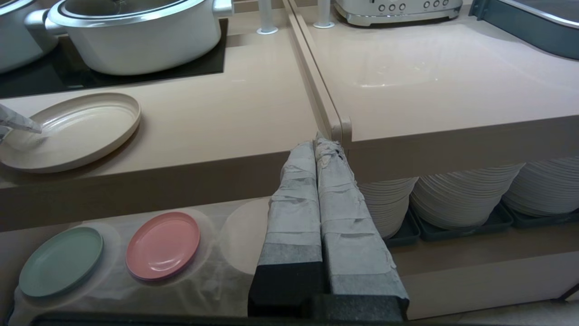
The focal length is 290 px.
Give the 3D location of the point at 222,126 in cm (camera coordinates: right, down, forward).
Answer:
(-10.4, -5.7, 44.7)

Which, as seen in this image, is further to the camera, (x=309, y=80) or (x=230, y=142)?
(x=309, y=80)

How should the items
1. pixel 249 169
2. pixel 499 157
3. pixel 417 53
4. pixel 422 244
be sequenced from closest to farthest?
pixel 249 169 → pixel 499 157 → pixel 417 53 → pixel 422 244

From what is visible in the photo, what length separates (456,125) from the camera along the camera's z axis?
40.9 centimetres

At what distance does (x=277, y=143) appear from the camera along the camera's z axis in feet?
1.340

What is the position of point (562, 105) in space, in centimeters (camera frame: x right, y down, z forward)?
(40.7, -8.7, 42.7)

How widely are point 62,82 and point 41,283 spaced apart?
49.3cm

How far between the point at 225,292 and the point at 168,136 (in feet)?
1.474

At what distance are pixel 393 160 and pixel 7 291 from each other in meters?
0.950

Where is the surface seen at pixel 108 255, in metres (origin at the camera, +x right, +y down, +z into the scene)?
(-0.480, 0.241, 0.758)

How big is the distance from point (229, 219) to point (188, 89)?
0.403 meters

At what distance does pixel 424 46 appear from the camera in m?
0.611

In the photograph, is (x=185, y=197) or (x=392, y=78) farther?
(x=392, y=78)

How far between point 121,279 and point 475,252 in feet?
3.027

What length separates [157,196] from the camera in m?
0.426

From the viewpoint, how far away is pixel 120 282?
0.708m

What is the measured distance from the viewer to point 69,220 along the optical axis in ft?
1.429

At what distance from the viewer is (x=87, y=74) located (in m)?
0.613

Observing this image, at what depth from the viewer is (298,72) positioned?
1.845 ft

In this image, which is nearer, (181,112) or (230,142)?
(230,142)

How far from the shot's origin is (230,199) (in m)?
0.447

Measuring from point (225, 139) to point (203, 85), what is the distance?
18.2 cm

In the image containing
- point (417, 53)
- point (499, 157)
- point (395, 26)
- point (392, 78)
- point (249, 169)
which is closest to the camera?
point (249, 169)
